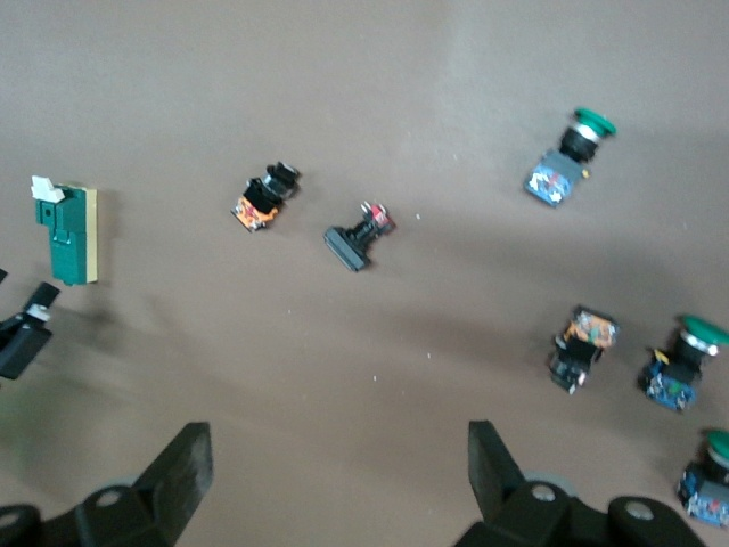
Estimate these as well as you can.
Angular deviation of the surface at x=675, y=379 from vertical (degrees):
88 deg
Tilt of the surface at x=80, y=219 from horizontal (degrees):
88 deg
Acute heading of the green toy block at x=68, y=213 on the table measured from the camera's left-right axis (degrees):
82 deg
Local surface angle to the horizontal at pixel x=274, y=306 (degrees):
0 deg
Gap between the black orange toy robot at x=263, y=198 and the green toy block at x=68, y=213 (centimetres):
21 cm
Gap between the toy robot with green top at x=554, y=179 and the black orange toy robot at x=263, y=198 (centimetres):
22 cm
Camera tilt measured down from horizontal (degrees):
69 deg
